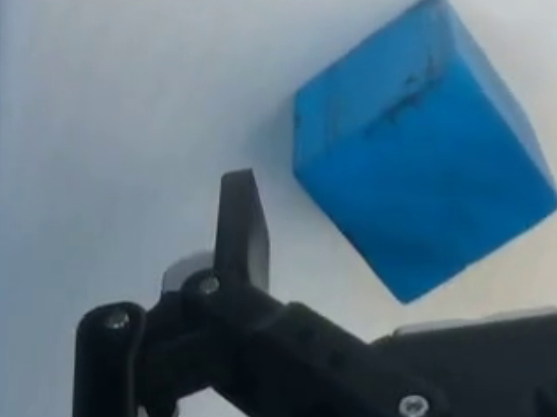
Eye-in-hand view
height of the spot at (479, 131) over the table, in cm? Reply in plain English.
The spot at (479, 131) is 5.5 cm above the table.
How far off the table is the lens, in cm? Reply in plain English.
The camera is 29.3 cm above the table.
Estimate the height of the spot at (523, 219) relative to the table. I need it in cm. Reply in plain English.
Relative to the table, the height of the spot at (523, 219) is 5.6 cm.
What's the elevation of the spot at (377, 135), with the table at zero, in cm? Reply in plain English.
Relative to the table, the height of the spot at (377, 135) is 5.4 cm.
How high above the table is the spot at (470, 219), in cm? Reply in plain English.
The spot at (470, 219) is 5.5 cm above the table.
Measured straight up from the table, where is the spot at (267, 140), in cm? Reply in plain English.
Relative to the table, the height of the spot at (267, 140) is 0.0 cm.
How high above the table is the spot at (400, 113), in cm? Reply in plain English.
Relative to the table, the height of the spot at (400, 113) is 5.4 cm.
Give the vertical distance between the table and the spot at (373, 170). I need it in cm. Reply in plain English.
Relative to the table, the height of the spot at (373, 170) is 5.4 cm.
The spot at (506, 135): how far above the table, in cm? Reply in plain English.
The spot at (506, 135) is 5.6 cm above the table.
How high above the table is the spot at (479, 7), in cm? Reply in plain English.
Measured up from the table, the spot at (479, 7) is at 0.0 cm.
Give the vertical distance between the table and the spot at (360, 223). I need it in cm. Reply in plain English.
The spot at (360, 223) is 5.4 cm above the table.
